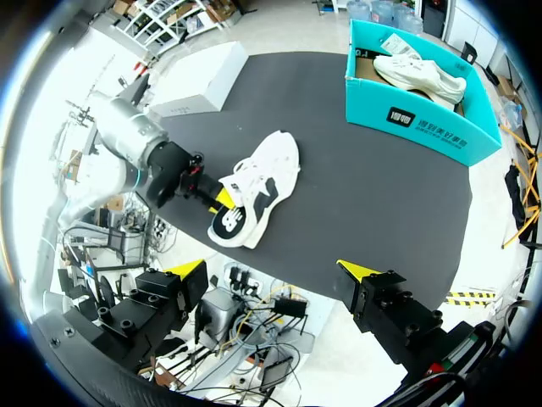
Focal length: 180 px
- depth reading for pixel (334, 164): 389mm.
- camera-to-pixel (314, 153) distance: 409mm.
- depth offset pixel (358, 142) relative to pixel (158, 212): -197mm.
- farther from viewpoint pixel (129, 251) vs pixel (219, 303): Pixel (129, 251).
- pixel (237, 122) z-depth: 500mm.
